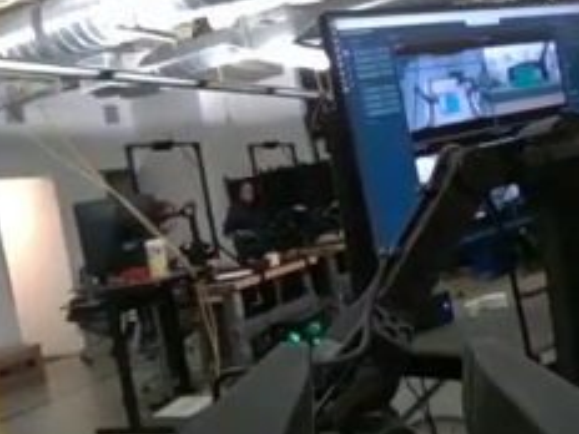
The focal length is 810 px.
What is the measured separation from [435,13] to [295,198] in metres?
4.230

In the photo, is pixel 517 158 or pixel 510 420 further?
pixel 517 158

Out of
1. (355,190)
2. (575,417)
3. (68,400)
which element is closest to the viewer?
(575,417)

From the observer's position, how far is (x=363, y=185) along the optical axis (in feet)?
4.104

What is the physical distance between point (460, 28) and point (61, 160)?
4442 mm

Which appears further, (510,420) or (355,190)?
(355,190)

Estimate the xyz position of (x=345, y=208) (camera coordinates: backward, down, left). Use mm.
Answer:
(-1281, -13, -90)

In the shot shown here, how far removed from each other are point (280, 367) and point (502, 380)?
1.01 inches

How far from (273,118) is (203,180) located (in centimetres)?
71.9

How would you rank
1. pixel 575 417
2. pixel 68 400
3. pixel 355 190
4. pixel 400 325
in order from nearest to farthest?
pixel 575 417 → pixel 400 325 → pixel 355 190 → pixel 68 400

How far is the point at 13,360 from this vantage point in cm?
514.2

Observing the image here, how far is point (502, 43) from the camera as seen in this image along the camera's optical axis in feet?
4.813

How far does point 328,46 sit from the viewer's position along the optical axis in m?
1.255

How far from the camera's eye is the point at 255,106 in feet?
18.952

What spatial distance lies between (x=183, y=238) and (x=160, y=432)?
1.208 meters

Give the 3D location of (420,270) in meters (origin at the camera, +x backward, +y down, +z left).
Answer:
(-0.625, 0.042, -0.102)

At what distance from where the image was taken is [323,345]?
2.046 ft

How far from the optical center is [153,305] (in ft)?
16.117

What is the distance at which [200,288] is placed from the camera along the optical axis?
16.041ft

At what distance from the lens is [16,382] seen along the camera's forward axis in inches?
203.39

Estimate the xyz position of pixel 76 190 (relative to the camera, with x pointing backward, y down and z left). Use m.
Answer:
(-5.390, -0.172, 1.411)

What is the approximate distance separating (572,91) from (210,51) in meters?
4.386

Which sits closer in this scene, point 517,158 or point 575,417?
point 575,417
